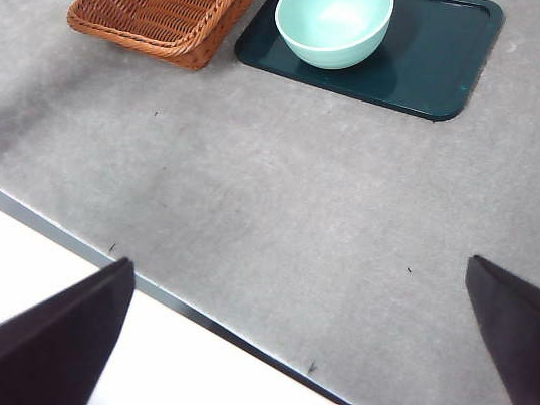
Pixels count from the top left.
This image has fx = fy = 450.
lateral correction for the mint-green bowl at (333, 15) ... right
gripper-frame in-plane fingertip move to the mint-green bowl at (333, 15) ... 3.7 cm right / 4.2 cm up
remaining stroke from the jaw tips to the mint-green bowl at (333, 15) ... 42.7 cm
